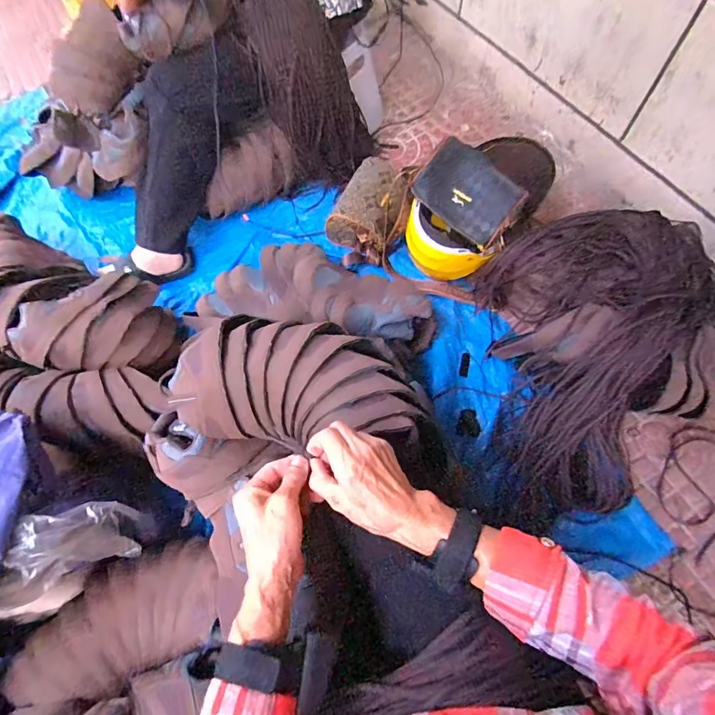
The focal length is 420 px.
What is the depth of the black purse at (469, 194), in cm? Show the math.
Opposite edges: (430, 159), (507, 227)
Real span ≈ 21.4 cm
Span in pixels = √((507 - 430)² + (227 - 159)²) = 103 px
Distance = focal length · real span / span in pixels = 420 · 21.4 / 103 = 87.3 cm
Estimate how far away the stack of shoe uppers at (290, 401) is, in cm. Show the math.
Opposite edges: (146, 452), (400, 362)
Real span ≈ 36.0 cm
Span in pixels = √((400 - 146)² + (452 - 362)²) = 269 px
Distance = focal length · real span / span in pixels = 420 · 36.0 / 269 = 56.2 cm
